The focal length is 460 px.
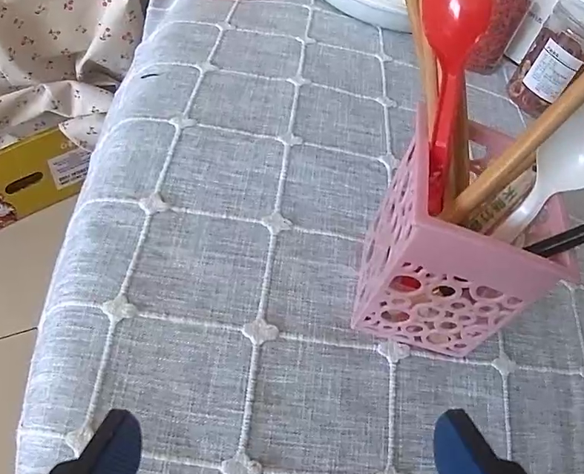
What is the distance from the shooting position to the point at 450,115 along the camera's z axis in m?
0.169

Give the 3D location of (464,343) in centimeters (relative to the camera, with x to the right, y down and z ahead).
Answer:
(9.1, 5.3, 22.2)

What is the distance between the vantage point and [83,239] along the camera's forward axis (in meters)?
0.241

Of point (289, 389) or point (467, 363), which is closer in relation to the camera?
point (289, 389)

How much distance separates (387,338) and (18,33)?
1.682ft

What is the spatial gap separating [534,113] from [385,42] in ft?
0.533

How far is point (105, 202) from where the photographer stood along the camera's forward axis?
0.836 ft

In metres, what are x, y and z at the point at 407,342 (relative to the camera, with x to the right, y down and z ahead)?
(0.062, 0.055, 0.234)

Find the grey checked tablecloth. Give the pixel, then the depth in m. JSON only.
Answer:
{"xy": [232, 203], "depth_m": 0.268}

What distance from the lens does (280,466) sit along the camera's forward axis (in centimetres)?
18.7

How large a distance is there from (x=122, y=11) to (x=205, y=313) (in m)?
0.411

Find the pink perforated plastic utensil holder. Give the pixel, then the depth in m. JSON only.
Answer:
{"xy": [458, 285], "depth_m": 0.184}

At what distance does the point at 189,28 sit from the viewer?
369 millimetres

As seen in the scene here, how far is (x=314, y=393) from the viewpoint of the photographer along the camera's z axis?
0.211 m

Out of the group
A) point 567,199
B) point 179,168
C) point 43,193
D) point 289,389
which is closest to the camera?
point 289,389

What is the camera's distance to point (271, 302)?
0.236m

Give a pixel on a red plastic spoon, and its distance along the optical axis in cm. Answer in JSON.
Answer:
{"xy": [455, 25], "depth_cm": 14.1}

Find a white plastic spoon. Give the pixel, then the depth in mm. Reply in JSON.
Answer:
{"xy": [577, 151], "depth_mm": 167}

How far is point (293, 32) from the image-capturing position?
0.391m

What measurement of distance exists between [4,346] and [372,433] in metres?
0.495

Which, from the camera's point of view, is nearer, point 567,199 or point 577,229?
point 577,229
